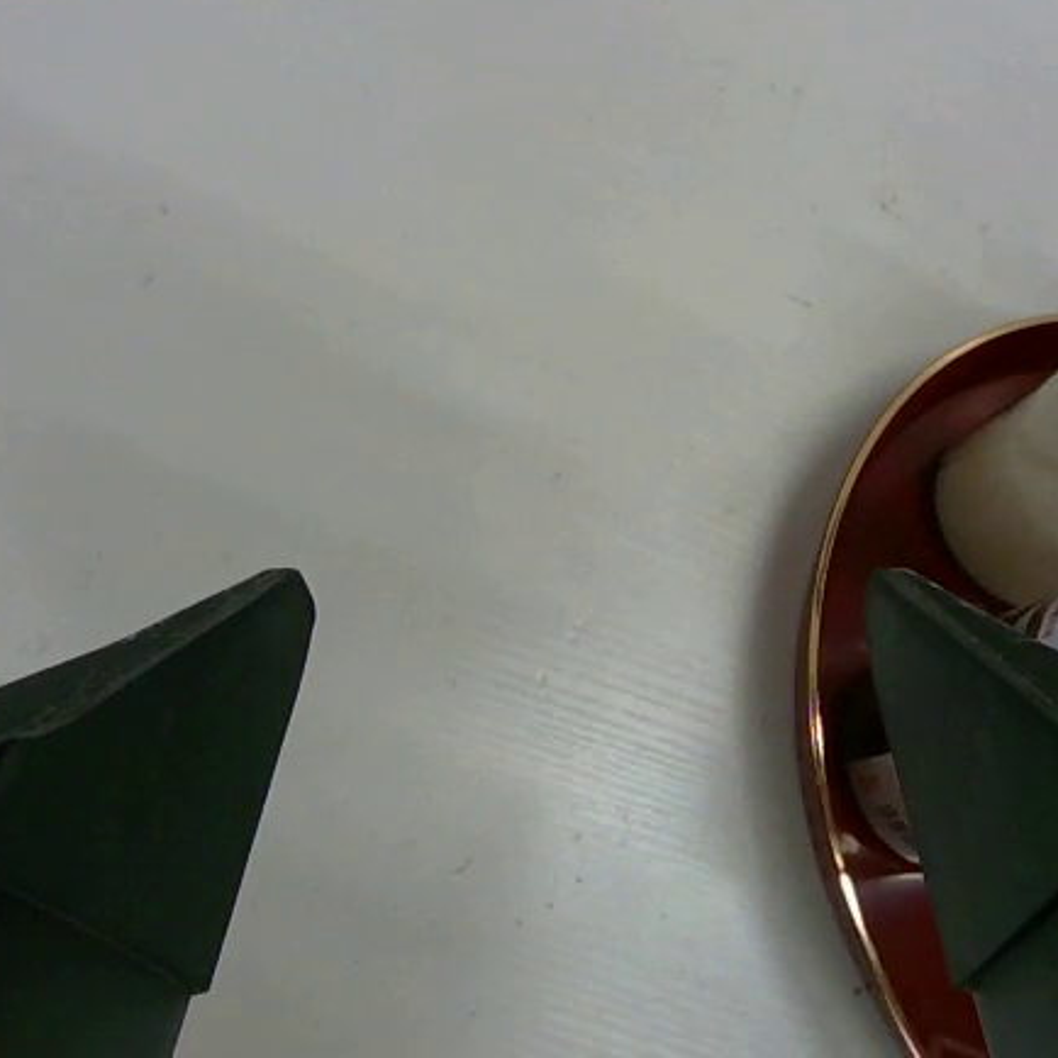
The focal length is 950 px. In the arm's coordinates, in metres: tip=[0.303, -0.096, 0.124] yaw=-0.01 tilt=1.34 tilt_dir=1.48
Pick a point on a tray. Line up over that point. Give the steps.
Tray: pixel (883, 515)
Spot straight below the gripper: (455, 730)
Error right in the picture ≈ 0.131 m
Error up in the picture ≈ 0.074 m
Picture right, in the arm's axes = (cos(yaw), sin(yaw)) = (cos(-0.01), sin(-0.01)) = (1.000, -0.010)
Picture up, in the arm's axes = (-sin(yaw), cos(yaw)) = (0.010, 1.000)
Move = error right × picture right + error up × picture up = 0.131 × (1.000, -0.010) + 0.074 × (0.010, 1.000) = (0.132, 0.073) m
New position = tip + move = (0.303, -0.096) + (0.132, 0.073) = (0.435, -0.023) m
Distance to move = √(0.132² + 0.073²) = 0.151 m
Lined up to begin with (within 0.02 m)? 0.151 ≥ 0.02, so no
